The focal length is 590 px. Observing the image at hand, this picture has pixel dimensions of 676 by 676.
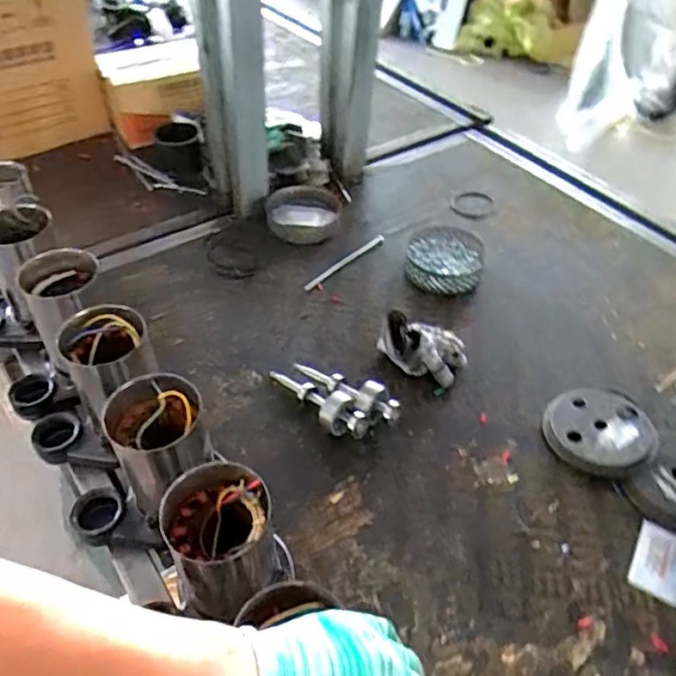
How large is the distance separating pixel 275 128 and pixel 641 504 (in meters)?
0.884

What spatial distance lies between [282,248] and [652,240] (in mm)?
681

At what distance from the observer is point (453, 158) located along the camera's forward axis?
1247 mm

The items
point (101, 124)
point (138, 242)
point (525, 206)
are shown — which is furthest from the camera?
point (101, 124)

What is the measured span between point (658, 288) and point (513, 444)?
446mm

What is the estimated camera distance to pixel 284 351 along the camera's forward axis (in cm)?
86.2

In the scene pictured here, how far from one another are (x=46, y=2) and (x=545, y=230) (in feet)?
3.458

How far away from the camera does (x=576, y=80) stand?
2.354ft

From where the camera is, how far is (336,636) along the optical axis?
365 mm

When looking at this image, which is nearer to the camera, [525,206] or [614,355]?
[614,355]

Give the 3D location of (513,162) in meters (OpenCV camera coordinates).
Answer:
(0.375, -0.375, 1.259)

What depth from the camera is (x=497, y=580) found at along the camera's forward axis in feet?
2.090

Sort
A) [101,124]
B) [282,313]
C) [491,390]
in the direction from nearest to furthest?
[491,390] < [282,313] < [101,124]

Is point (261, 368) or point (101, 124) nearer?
point (261, 368)

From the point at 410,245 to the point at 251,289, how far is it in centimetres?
28.4

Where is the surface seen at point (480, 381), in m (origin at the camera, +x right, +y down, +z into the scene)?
(0.199, 0.061, 0.826)

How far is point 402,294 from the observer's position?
955 mm

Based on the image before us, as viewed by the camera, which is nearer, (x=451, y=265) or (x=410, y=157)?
(x=451, y=265)

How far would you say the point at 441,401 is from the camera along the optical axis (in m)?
0.800

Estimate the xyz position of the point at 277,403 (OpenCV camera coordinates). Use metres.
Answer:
(-0.081, 0.088, 0.792)

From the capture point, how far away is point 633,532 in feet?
2.206

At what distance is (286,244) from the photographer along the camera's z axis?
1.033 m

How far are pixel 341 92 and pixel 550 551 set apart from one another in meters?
0.876
